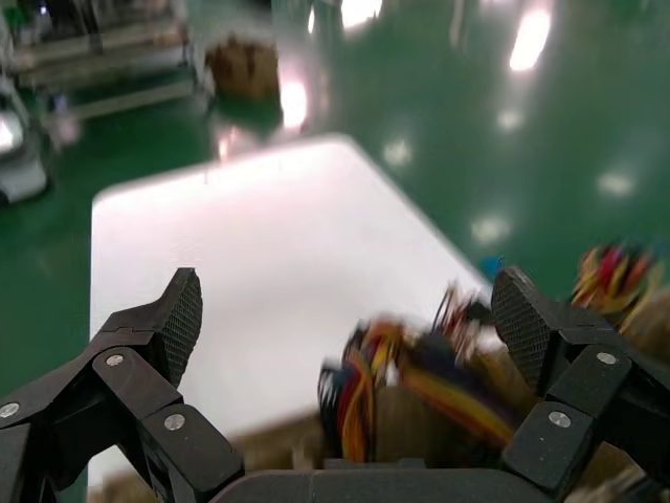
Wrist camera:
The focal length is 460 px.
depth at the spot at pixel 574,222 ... 192 centimetres
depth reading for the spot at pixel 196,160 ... 246 centimetres
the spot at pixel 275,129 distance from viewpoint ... 269 centimetres
